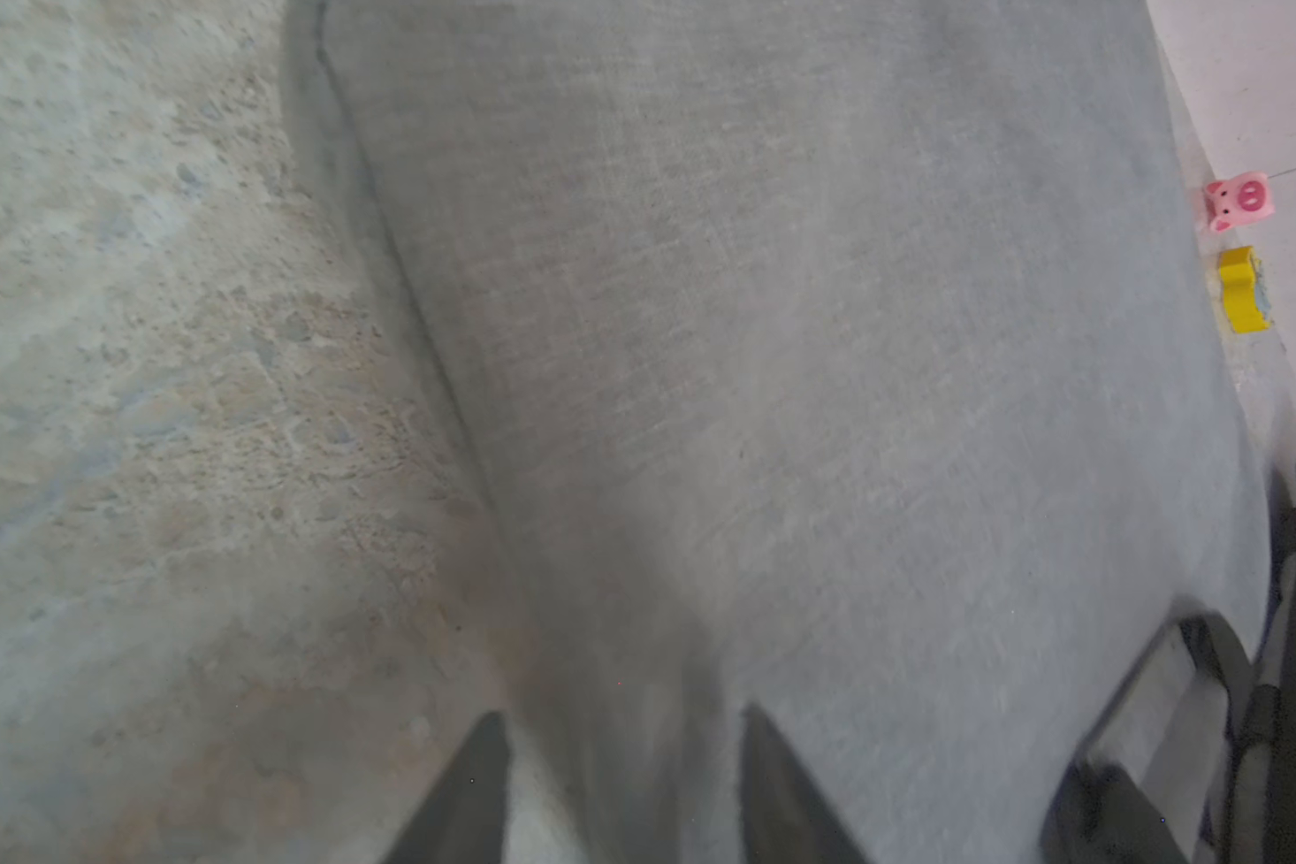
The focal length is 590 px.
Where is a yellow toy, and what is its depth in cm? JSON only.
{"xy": [1239, 264], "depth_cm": 40.7}
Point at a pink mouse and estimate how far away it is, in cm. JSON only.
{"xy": [1239, 198], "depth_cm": 38.9}
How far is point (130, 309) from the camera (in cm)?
9.1
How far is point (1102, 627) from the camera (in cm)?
19.4
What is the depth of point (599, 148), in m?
0.117
